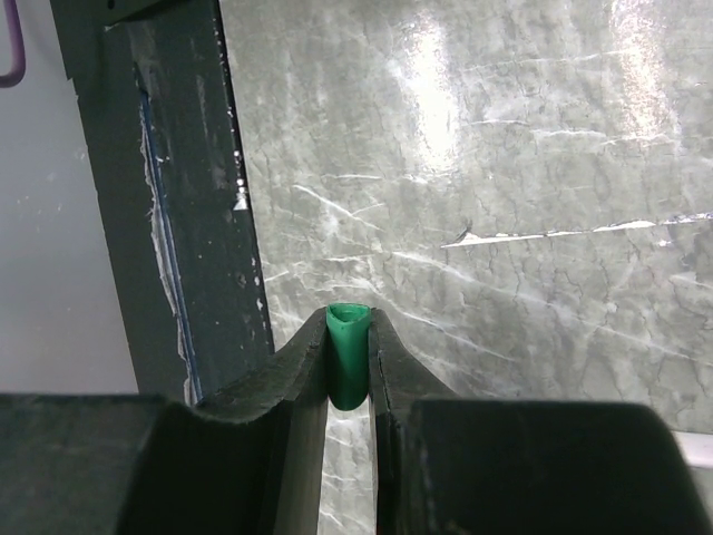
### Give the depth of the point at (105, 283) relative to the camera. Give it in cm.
30.1 cm

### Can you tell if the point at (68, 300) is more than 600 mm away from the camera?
No

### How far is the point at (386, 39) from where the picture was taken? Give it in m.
0.201 m

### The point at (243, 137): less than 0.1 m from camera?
No

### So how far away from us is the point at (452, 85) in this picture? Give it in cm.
19.2 cm

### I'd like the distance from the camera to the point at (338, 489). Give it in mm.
252 mm

